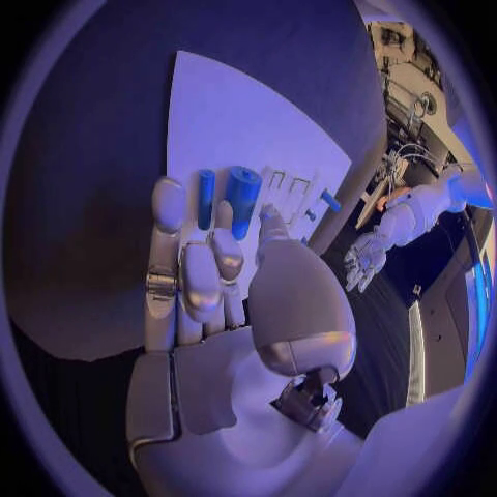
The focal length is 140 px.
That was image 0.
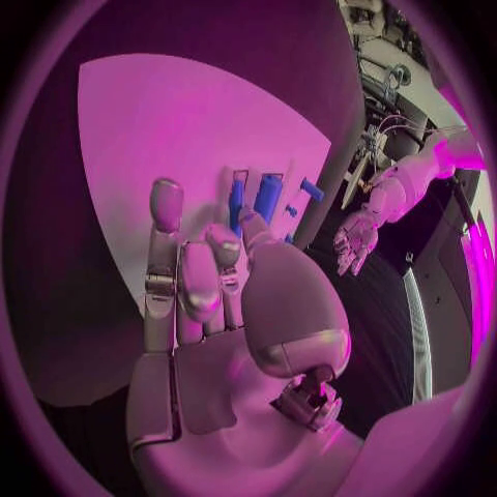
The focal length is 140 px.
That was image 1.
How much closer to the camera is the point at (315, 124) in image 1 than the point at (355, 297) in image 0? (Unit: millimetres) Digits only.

930

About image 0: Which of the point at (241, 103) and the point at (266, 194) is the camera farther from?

point at (266, 194)

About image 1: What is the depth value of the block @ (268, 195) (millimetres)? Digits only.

151

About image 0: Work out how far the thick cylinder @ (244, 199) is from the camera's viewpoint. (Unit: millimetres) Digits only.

122

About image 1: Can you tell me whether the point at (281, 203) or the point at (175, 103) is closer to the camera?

point at (175, 103)

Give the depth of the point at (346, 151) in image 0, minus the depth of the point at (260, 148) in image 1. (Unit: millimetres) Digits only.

87

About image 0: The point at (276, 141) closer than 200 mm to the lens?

Yes.

